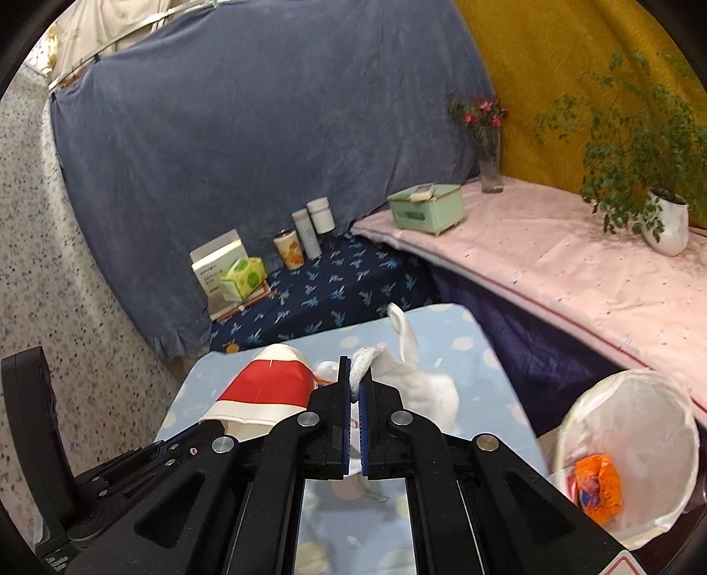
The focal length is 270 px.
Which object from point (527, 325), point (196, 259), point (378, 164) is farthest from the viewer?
point (378, 164)

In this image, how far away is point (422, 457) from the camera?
6.1 centimetres

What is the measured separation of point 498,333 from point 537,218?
36.6 cm

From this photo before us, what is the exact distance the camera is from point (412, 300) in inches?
35.37

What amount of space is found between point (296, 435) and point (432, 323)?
1.491 feet

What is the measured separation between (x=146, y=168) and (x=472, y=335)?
106.6 centimetres

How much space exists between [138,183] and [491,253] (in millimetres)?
1088

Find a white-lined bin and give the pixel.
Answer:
(662, 447)

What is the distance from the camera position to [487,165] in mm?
927

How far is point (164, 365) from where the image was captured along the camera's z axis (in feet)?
2.767

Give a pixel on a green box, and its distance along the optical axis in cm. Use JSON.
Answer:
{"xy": [426, 208], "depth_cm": 67.7}

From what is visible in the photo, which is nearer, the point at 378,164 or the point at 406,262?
the point at 406,262

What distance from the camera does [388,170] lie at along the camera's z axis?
1.024 meters

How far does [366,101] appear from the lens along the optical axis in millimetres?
855

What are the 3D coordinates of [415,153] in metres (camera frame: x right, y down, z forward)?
(0.250, -0.601, 1.015)

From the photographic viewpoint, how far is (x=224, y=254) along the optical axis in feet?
2.957

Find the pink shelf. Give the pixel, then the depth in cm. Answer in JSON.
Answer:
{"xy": [552, 266], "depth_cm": 45.4}

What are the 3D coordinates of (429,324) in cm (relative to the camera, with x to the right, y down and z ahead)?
(13.8, 5.0, 49.5)

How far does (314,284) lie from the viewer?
0.851 m

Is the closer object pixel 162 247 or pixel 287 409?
pixel 287 409

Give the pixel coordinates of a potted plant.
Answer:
(667, 221)

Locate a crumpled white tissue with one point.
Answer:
(423, 381)
